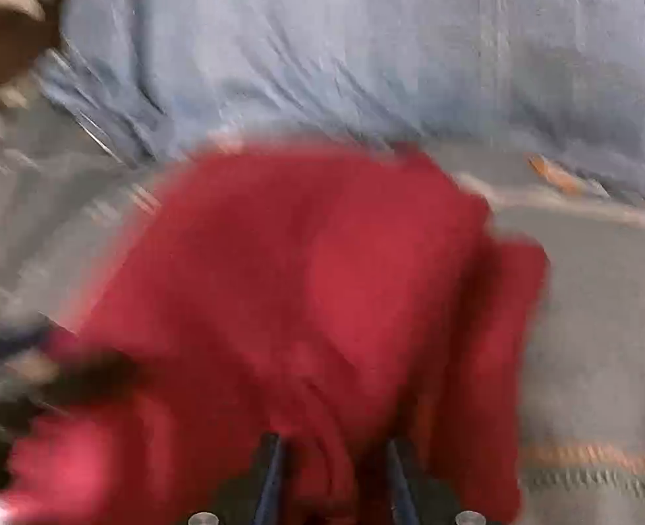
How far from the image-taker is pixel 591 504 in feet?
0.347

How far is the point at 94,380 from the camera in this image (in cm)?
12.0

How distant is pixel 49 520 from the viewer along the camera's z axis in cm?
8.6

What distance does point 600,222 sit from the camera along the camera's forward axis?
237 millimetres

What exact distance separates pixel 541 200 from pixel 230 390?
253 mm

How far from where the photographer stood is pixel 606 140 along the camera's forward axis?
282 mm

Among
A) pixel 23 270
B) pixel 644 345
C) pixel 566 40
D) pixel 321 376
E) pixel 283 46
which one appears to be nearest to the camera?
pixel 321 376

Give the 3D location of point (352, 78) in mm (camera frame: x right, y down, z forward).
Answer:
(27, -173, 352)

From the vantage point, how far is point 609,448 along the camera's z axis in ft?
0.388

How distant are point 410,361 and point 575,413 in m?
0.084

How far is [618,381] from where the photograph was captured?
140mm

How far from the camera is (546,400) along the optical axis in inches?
5.76

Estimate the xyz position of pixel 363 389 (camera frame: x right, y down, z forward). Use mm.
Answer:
(12, 37, 116)

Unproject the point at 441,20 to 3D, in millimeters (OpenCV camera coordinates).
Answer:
(99, -215, 299)

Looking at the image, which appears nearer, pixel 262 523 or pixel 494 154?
pixel 262 523

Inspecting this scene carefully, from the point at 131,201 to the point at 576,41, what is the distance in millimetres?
436

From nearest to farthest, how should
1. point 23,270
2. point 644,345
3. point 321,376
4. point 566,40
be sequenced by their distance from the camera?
point 321,376 < point 644,345 < point 566,40 < point 23,270

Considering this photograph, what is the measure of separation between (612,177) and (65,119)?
0.597m

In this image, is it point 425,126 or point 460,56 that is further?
point 425,126

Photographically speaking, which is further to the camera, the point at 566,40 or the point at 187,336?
the point at 566,40

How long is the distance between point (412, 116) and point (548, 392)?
279 millimetres

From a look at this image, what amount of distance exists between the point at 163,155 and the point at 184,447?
1.386 feet

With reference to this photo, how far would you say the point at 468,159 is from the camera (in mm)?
323
